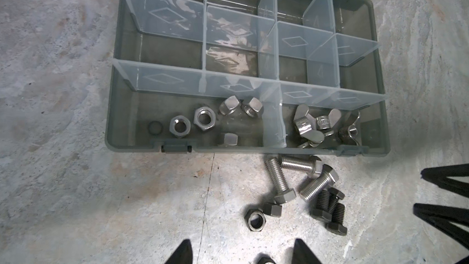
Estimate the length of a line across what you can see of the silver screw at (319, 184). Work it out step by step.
Actual size: about 5.0 cm
Edges: (305, 201), (333, 169)
Size in the image = sqrt((333 - 305)^2 + (201 - 169)^2) = 43 px
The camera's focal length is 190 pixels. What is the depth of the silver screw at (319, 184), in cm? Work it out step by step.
Distance = focal length * actual size / size in the image = 190 * 5.0 / 43 = 22.1 cm
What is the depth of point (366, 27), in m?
0.25
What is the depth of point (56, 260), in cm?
16.7
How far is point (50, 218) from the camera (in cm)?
17.0
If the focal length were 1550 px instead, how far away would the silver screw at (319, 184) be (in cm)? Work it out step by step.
Distance = focal length * actual size / size in the image = 1550 * 5.0 / 43 = 180.2 cm
